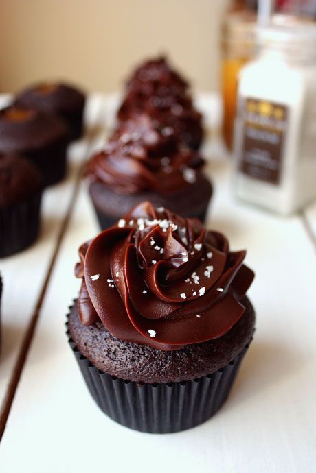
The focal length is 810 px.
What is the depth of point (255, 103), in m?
0.46
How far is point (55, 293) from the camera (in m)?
0.41
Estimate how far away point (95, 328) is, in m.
0.32
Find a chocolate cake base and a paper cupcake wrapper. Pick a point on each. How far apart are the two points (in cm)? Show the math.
Chocolate cake base: at (160, 395), depth: about 32.1 cm
Paper cupcake wrapper: at (158, 397), depth: about 32.1 cm
Difference in the image plane: about 0.1 cm
Depth difference = 32.1 - 32.1 = 0.0 cm
Distance = sqrt(difference in the image plane^2 + depth difference^2) = sqrt(0.1^2 + 0.0^2) = 0.1 cm
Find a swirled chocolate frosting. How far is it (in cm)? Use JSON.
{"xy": [162, 280], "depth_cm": 31.7}
